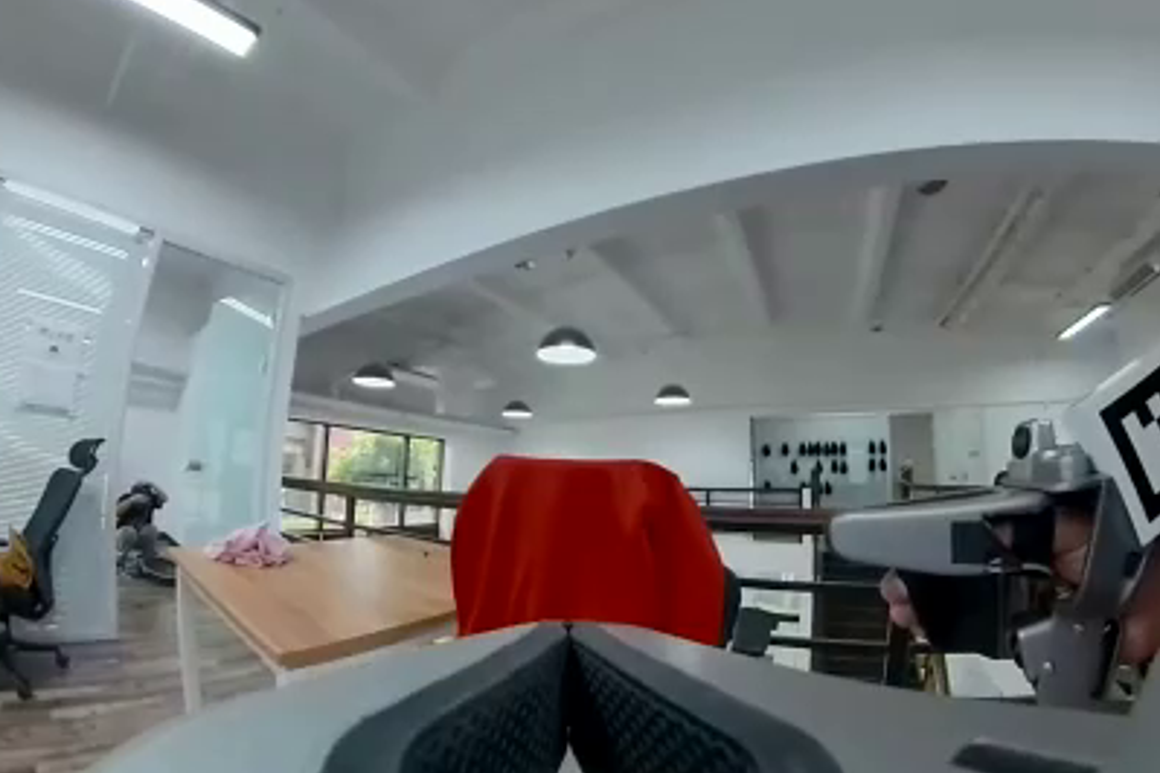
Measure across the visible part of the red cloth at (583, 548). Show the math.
Physical size: about 40.5 cm
Opposite edges: (455, 544), (716, 554)
Size in the image = sqrt((716 - 455)^2 + (554 - 544)^2) = 261 px
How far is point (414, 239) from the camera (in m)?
2.399
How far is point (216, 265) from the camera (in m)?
2.407
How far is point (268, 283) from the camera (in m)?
2.738
